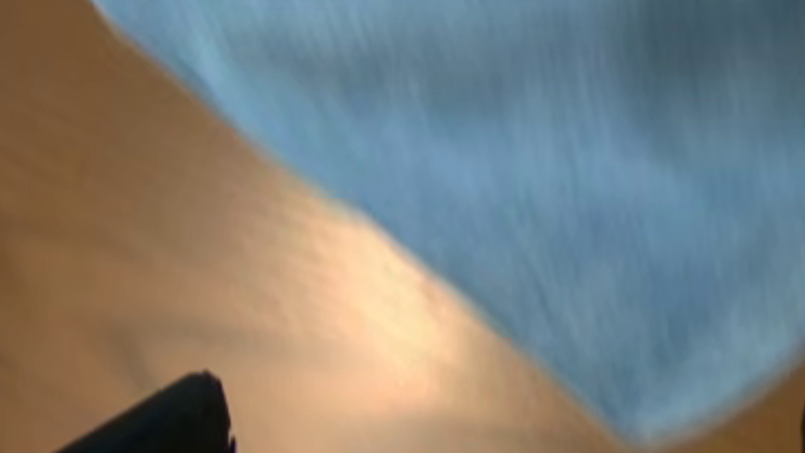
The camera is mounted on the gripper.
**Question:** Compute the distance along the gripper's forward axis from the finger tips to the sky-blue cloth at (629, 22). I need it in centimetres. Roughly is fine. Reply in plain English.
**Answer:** Along the gripper's pointing direction, the sky-blue cloth at (629, 22) lies ahead of the fingertips by 13 cm.

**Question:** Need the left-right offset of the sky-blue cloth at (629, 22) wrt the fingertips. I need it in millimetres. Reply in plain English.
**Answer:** Centering the tool tip on the sky-blue cloth at (629, 22) calls for a sideways translation of 35 mm right.

